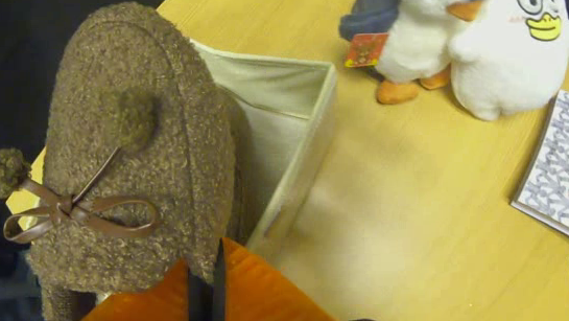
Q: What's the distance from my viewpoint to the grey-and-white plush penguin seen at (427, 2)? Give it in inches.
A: That's 9.5 in.
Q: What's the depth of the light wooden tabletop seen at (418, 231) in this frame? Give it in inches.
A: The light wooden tabletop seen at (418, 231) sits about 14.8 in away.
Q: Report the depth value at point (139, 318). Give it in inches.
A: That's 3.4 in.
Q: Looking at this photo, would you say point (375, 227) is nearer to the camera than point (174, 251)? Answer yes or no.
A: no
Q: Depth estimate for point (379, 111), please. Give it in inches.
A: Maybe 16.1 in.
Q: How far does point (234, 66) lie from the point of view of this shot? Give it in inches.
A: 10.8 in from the camera.
